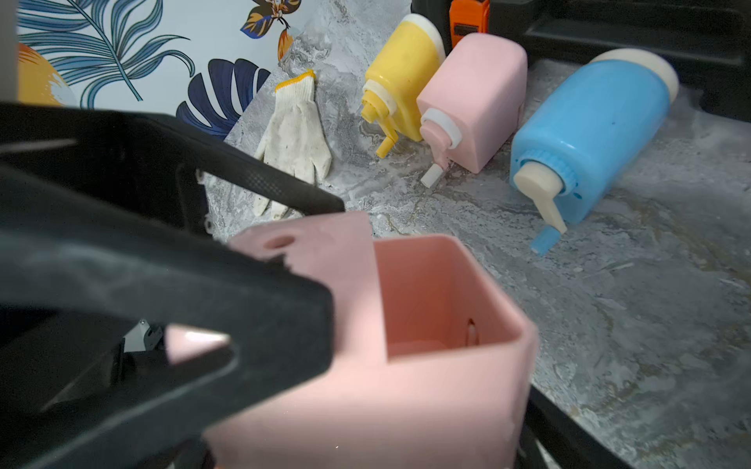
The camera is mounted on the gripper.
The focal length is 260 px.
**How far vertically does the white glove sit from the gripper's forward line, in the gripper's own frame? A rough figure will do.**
up by 0.02 m

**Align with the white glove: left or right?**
left

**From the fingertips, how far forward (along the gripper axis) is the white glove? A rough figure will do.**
0.30 m

